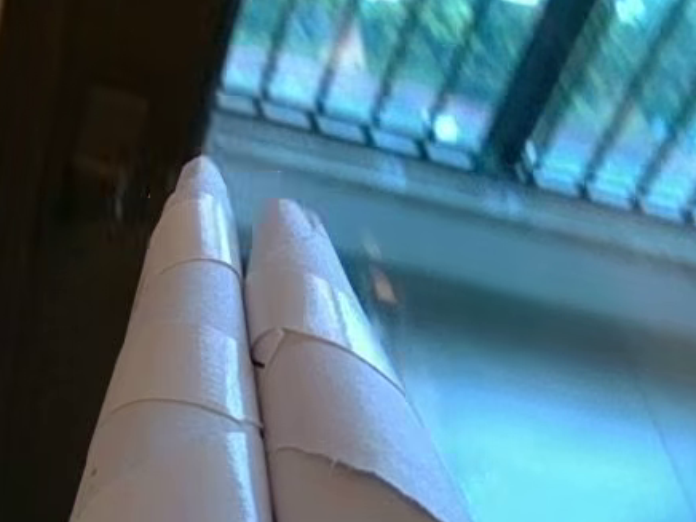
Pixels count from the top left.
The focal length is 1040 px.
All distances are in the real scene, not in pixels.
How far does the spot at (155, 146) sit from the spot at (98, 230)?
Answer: 5.4 cm or so.
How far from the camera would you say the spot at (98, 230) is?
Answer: 51.8 cm or so.
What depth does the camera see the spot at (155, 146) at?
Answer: About 50.2 cm from the camera.
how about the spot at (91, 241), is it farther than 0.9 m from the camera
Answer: nope
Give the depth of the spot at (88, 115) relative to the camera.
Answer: Looks like 48.4 cm.
